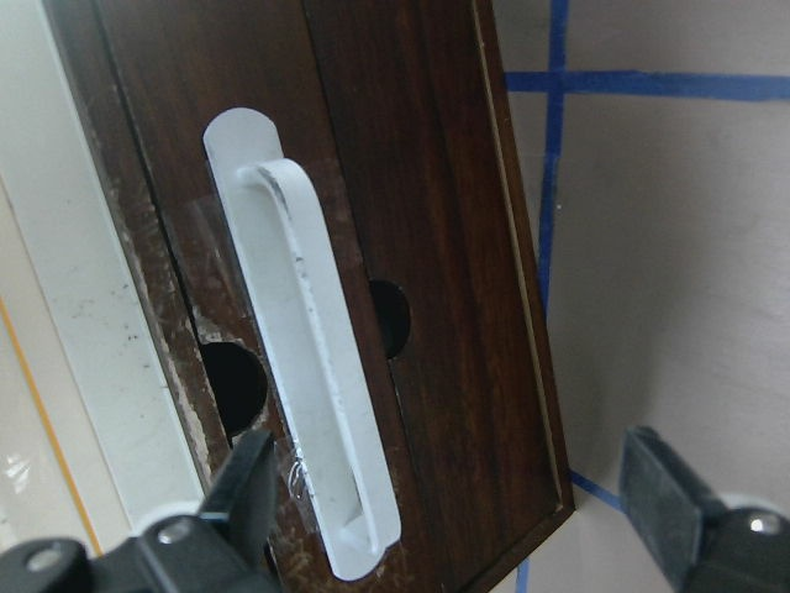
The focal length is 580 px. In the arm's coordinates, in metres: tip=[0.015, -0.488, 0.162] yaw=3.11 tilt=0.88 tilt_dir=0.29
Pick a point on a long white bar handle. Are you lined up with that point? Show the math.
Long white bar handle: at (267, 194)
Where the gripper would land if lowered straight down: (717, 271)
Offset right in the image ≈ -0.098 m
Offset up in the image ≈ 0.047 m
Image right, in the arm's axes = (cos(yaw), sin(yaw)) = (cos(3.11), sin(3.11)) = (-1.000, 0.032)
Image up, in the arm's axes = (-sin(yaw), cos(yaw)) = (-0.032, -1.000)
Move = offset right × image right + offset up × image up = -0.098 × (-1.000, 0.032) + 0.047 × (-0.032, -1.000) = (0.096, -0.050) m
New position = tip + move = (0.015, -0.488) + (0.096, -0.050) = (0.111, -0.538) m
Length of the move = √(0.096² + (-0.050)²) = 0.108 m
Lined up (within 0.02 m)? 0.108 ≥ 0.02, so no
